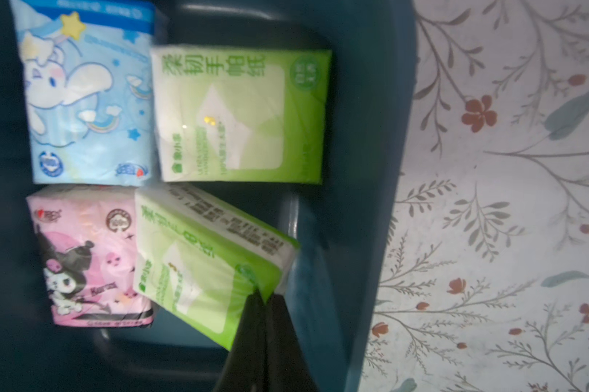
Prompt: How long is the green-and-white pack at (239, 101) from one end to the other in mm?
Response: 67

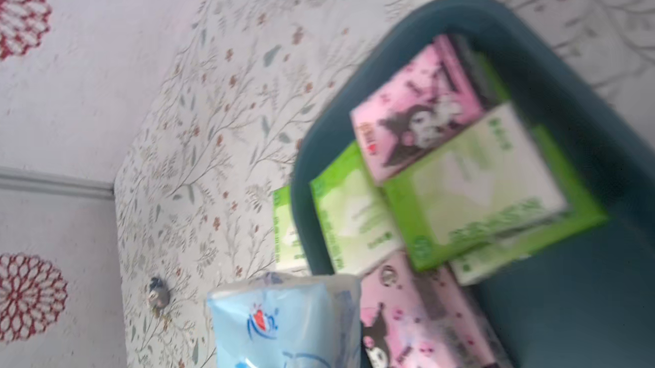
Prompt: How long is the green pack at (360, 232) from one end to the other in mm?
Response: 71

